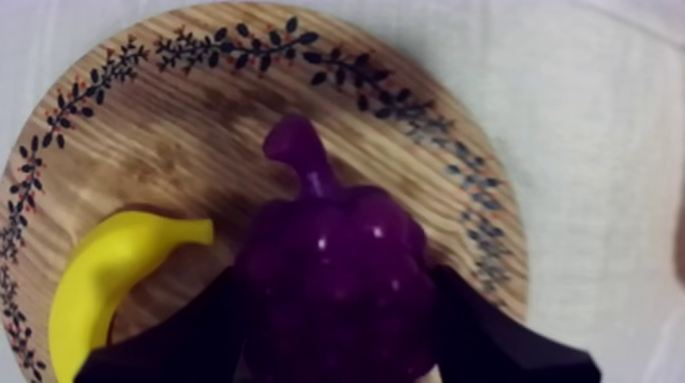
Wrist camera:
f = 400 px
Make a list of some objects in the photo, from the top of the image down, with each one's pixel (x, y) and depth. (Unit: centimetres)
- round wooden board: [173, 111]; 16.7 cm
- yellow toy banana: [125, 248]; 15.1 cm

